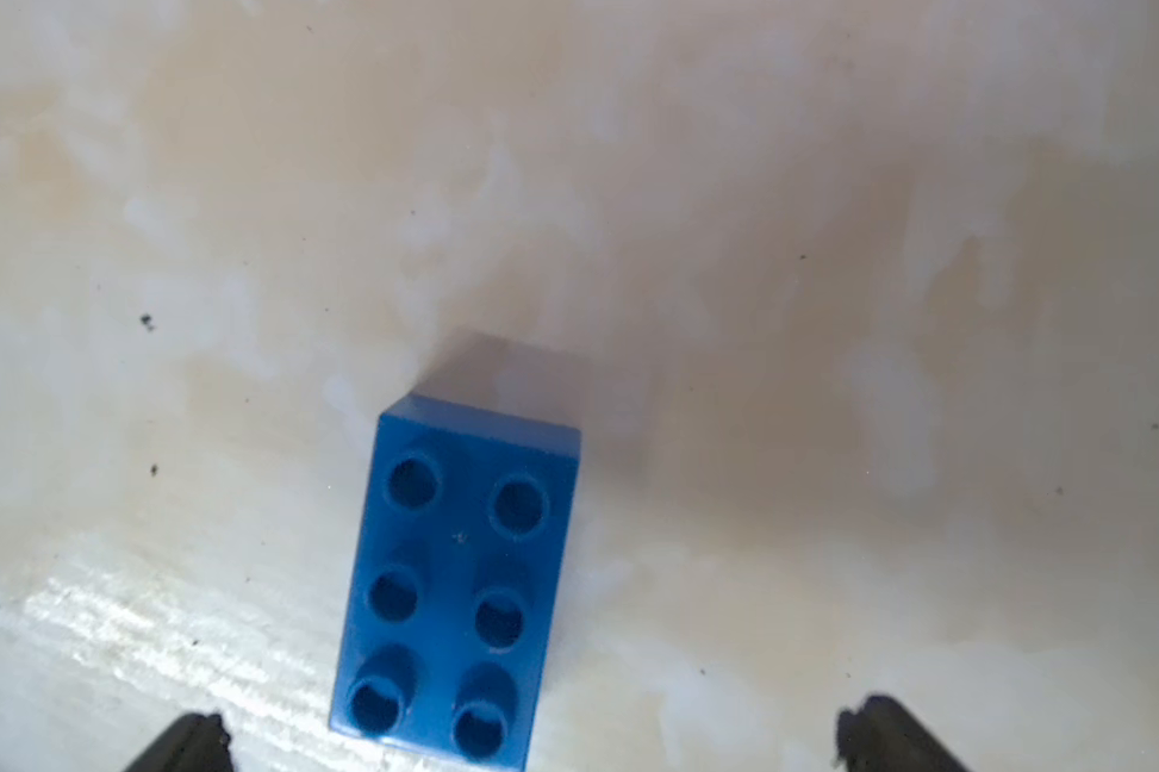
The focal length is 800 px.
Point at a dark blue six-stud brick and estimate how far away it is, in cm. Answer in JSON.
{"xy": [450, 610], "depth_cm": 12.8}
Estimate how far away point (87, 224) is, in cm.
15.2
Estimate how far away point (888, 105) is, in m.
0.142
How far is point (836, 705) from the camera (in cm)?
14.3
